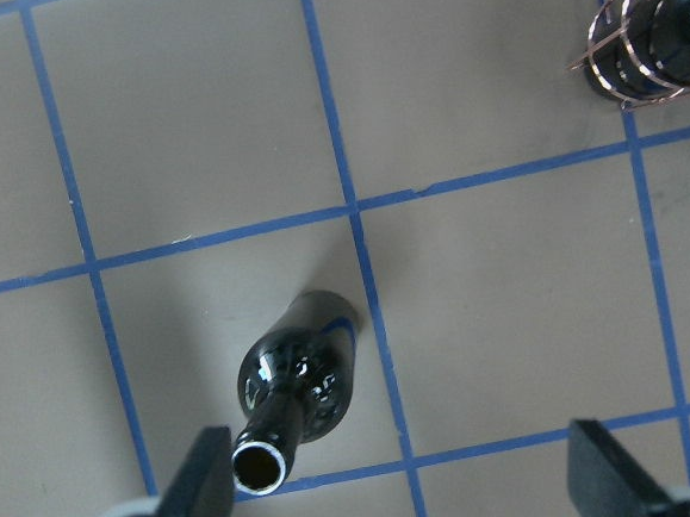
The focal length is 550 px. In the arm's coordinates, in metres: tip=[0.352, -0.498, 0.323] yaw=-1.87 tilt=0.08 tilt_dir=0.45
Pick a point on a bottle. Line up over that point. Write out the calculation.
Bottle: at (296, 373)
Spot straight below the gripper: (392, 285)
Gap right in the image ≈ -0.057 m
Gap up in the image ≈ -0.029 m
Image right, in the arm's axes = (cos(yaw), sin(yaw)) = (cos(-1.87), sin(-1.87)) = (-0.295, -0.956)
Image up, in the arm's axes = (-sin(yaw), cos(yaw)) = (0.956, -0.295)
Move = gap right × image right + gap up × image up = -0.057 × (-0.295, -0.956) + (-0.029) × (0.956, -0.295) = (-0.011, 0.063) m
New position = tip + move = (0.352, -0.498) + (-0.011, 0.063) = (0.341, -0.435) m
Distance to move = √((-0.011)² + 0.063²) = 0.064 m
Lined up before the move (within 0.02 m)? 0.064 ≥ 0.02, so no
